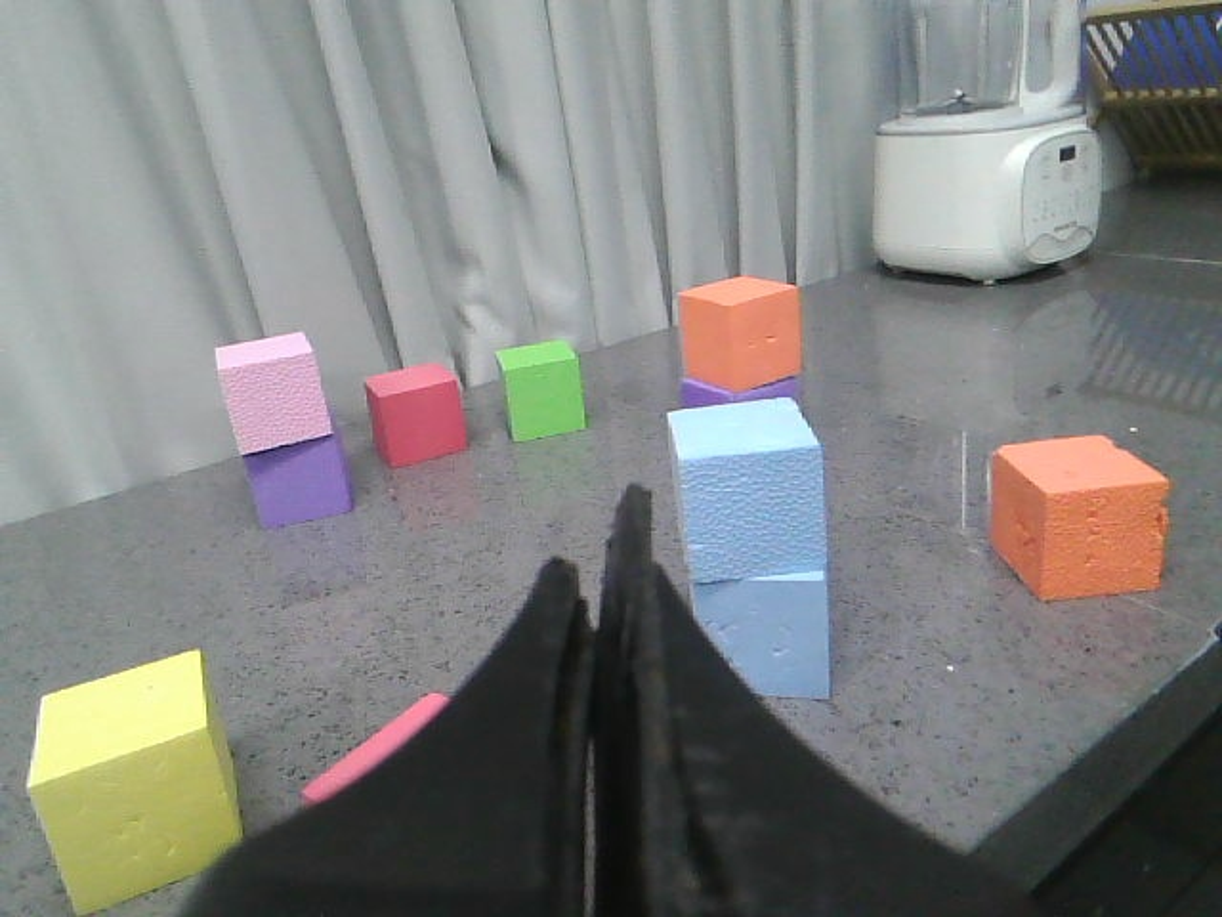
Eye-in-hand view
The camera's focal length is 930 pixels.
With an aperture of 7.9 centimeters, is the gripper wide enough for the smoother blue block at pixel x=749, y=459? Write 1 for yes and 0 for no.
1
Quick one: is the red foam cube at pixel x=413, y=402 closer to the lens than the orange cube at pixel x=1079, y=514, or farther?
farther
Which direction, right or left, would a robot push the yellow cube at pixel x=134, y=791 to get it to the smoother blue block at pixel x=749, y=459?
right
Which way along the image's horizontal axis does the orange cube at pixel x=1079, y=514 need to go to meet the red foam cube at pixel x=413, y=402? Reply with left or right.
left
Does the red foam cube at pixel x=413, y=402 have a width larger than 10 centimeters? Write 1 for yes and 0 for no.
0
